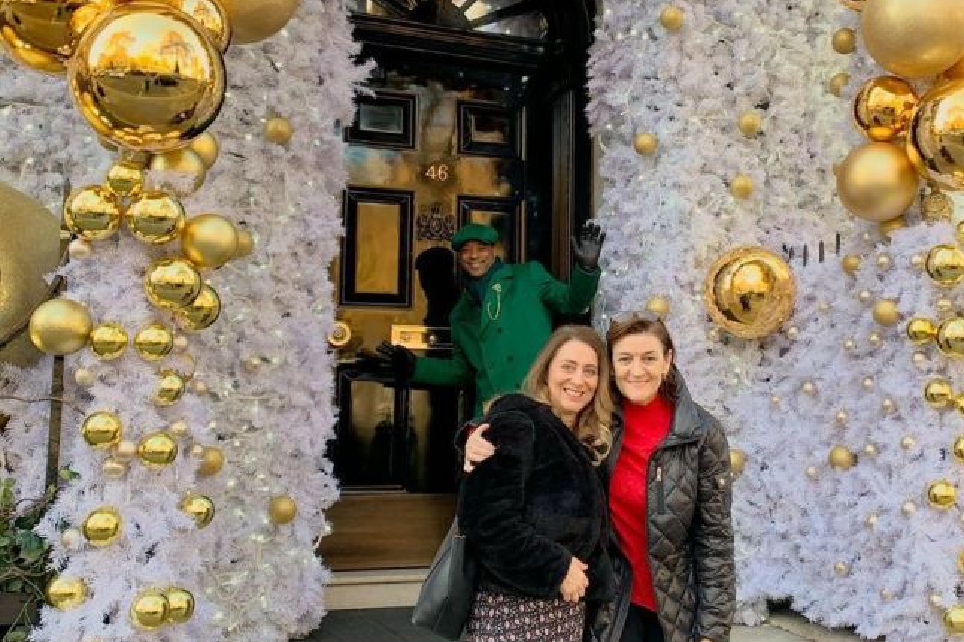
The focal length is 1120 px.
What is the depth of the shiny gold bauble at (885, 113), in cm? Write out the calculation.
Opposite edges: (886, 75), (886, 143)
Physical span ≈ 27.9 cm
Apparent span = 143 - 75 = 68 px
Depth = focal length * physical span / apparent span = 1120 * 27.9 / 68 = 459.5 cm
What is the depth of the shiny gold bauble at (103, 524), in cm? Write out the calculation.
Opposite edges: (80, 527), (122, 527)
Physical span ≈ 12.4 cm
Apparent span = 122 - 80 = 42 px
Depth = focal length * physical span / apparent span = 1120 * 12.4 / 42 = 330.7 cm
